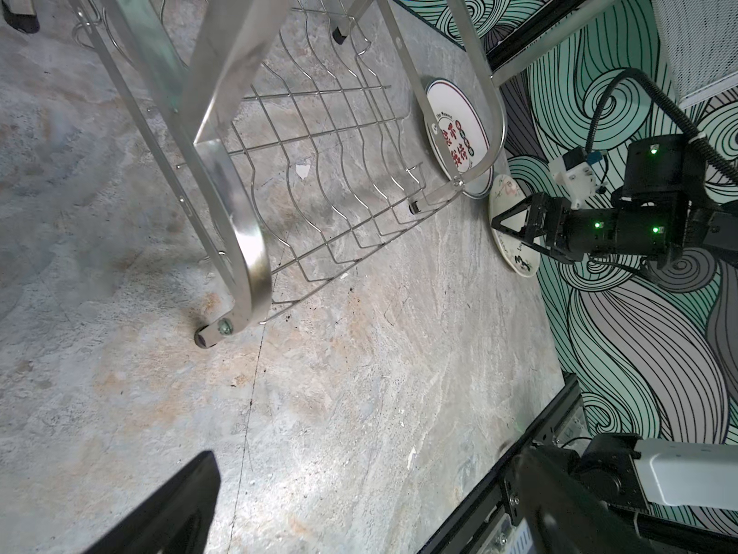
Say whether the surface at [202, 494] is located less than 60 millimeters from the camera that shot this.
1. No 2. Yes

1

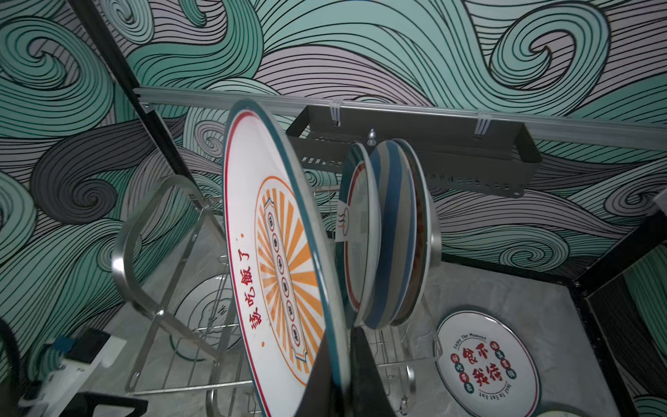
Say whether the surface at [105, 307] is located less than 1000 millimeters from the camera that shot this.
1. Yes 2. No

1

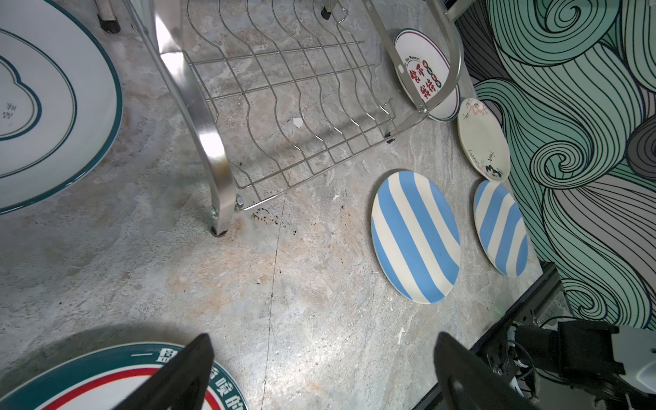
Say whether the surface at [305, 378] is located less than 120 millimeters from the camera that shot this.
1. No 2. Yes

1

